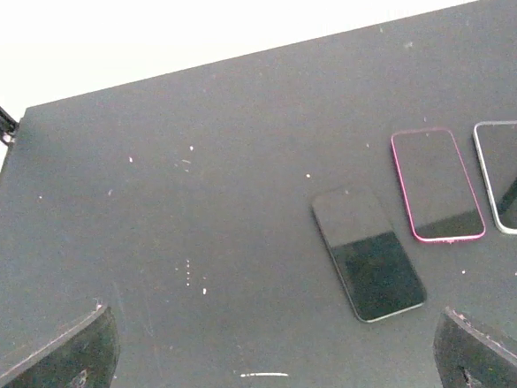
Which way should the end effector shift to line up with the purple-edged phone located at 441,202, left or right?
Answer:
Right
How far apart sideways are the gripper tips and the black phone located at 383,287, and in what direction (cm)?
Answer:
Right by 10.2 centimetres
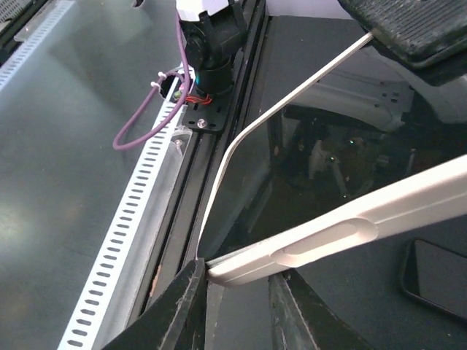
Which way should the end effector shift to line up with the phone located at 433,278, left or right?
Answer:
Right
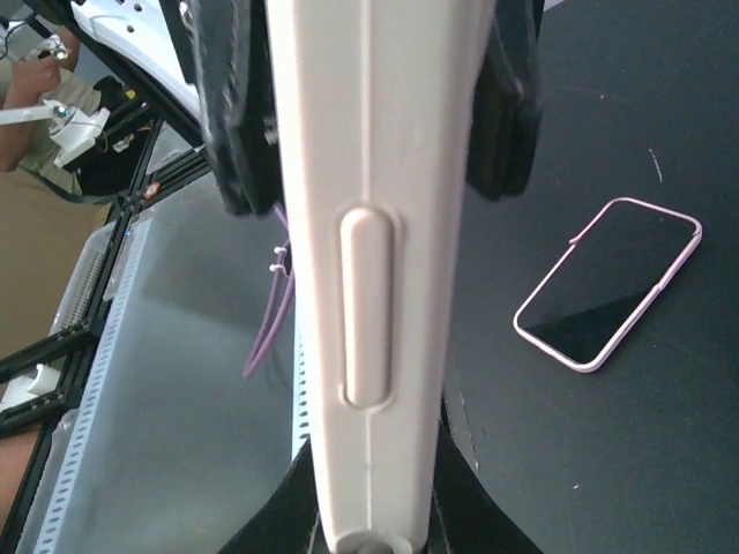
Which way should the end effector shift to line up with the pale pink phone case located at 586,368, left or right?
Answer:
Right
